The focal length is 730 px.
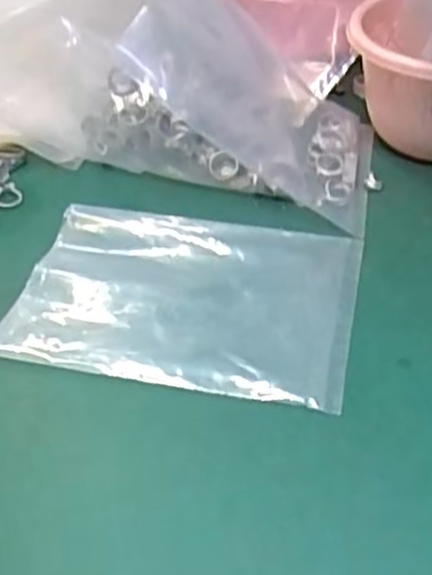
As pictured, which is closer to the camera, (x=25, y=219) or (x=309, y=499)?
(x=309, y=499)

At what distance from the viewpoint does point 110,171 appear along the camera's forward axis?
0.547m

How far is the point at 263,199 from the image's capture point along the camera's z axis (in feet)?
1.673

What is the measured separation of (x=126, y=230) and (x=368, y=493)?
23.8 centimetres

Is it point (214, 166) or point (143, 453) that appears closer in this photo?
point (143, 453)

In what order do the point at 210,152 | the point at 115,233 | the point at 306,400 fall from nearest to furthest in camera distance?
1. the point at 306,400
2. the point at 115,233
3. the point at 210,152

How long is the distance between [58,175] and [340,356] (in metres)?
0.269

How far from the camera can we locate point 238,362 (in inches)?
15.29

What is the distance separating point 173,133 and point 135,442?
10.52 inches

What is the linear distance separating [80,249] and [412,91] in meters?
0.239

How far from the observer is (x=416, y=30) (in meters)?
0.486

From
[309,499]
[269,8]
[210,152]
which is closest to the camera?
[309,499]

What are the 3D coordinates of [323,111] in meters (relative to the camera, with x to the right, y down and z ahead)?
(0.081, -0.133, 0.564)

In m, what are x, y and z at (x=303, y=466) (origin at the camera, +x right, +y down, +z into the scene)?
(0.041, 0.084, 0.343)

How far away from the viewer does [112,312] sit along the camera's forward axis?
425 mm

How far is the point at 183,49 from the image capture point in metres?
0.528

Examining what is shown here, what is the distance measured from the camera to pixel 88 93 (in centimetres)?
57.6

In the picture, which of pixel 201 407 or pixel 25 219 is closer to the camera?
pixel 201 407

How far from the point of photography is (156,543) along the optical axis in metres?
0.318

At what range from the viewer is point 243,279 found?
0.443m

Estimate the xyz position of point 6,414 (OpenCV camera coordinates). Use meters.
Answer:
(-0.107, 0.065, 0.371)

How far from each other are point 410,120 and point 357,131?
50 mm

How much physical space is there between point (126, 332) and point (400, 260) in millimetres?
174
